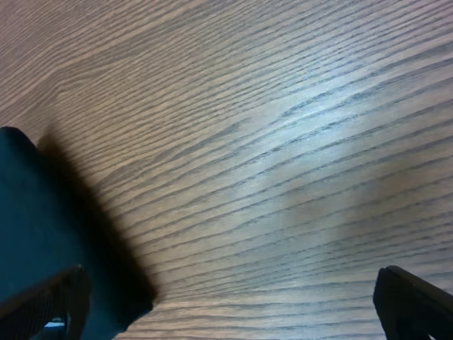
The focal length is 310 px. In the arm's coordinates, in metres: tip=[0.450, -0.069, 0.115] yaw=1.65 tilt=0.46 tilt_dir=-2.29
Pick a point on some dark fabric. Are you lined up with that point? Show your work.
Dark fabric: pixel (15, 226)
Going straight down, the gripper lands at: (292, 202)
Offset right in the picture ≈ -0.234 m
Offset up in the picture ≈ -0.034 m
Picture right, in the arm's axes = (cos(yaw), sin(yaw)) = (cos(1.65), sin(1.65)) = (-0.079, 0.997)
Picture up, in the arm's axes = (-sin(yaw), cos(yaw)) = (-0.997, -0.079)
Move = offset right × picture right + offset up × picture up = -0.234 × (-0.079, 0.997) + (-0.034) × (-0.997, -0.079) = (0.052, -0.231) m
Target = tip + move = (0.450, -0.069) + (0.052, -0.231) = (0.502, -0.300) m
Distance to move = √(0.052² + (-0.231)²) = 0.237 m
Lined up (within 0.02 m)? 0.237 ≥ 0.02, so no
